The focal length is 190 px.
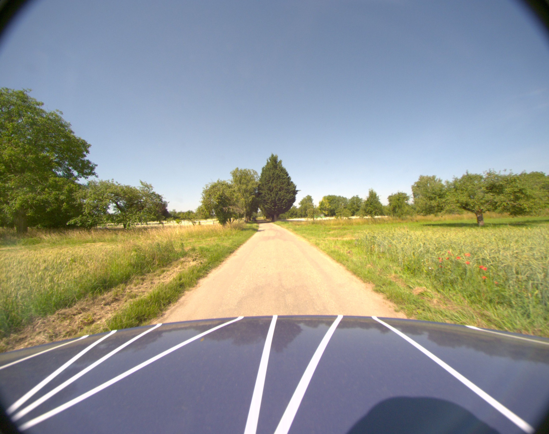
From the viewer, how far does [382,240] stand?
21.0 ft

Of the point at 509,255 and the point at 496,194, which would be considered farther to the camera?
the point at 496,194

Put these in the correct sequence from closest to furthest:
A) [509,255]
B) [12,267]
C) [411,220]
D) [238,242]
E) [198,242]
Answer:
[509,255], [12,267], [238,242], [198,242], [411,220]

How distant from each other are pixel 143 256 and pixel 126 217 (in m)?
15.6

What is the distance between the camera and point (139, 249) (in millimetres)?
5948

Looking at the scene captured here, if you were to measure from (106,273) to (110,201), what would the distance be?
1862cm

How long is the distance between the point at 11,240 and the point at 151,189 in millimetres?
10930

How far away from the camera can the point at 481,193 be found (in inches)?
641

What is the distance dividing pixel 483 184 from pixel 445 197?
104 inches

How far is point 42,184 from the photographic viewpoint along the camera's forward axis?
1964 cm

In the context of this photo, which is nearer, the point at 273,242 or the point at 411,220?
the point at 273,242

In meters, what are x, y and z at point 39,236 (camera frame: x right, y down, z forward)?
(-20.28, 1.45, 16.54)

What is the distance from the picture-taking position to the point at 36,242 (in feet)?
52.4

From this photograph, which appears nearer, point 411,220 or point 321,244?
point 321,244

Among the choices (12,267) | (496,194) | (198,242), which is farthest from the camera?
(496,194)

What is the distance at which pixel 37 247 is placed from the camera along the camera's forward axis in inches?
583

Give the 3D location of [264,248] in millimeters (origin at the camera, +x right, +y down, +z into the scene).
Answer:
(-611, 1533, 10143)

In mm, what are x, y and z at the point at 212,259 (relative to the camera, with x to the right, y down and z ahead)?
(-2251, 1438, 6882)

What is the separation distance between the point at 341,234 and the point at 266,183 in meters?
36.5

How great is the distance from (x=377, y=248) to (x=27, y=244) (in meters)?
25.6

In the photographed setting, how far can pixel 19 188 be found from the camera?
1662 cm

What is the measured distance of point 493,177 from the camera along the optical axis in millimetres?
17445

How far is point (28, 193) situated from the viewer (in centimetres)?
1864
